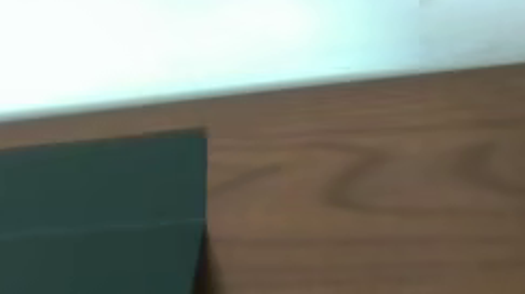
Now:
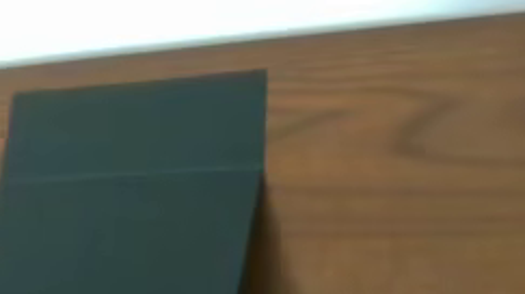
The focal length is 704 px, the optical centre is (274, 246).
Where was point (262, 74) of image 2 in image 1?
[203, 132]
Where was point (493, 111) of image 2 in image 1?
[420, 163]
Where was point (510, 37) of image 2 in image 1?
[433, 95]
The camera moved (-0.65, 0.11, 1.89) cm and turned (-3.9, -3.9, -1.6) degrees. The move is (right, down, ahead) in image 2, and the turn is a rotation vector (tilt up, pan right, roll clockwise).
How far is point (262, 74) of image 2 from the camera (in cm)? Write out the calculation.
In image 1: (203, 132)
Lens distortion: small
Corrected for the turn = (203, 132) rotated by (3.9, 3.9, 1.6) degrees = (254, 82)
Shift in x = 254 - 262 = -8 px, too small to triangulate
Depth by eye ≈ 50.4 cm
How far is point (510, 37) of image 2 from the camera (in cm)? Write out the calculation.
In image 1: (433, 95)
Lens distortion: small
Corrected for the turn = (433, 95) rotated by (3.9, 3.9, 1.6) degrees = (492, 46)
Shift in x = 492 - 510 = -18 px
Pixels from centre = 492 - 274 = 218 px
Depth = (focal length · move right - pixels from centre · move ahead) / shift = (704 · (-0.65) - 218 · 1.89) / (-18) = (-457.6 - 412.02) / (-18) = -869.62 / (-18) = 48.3 cm
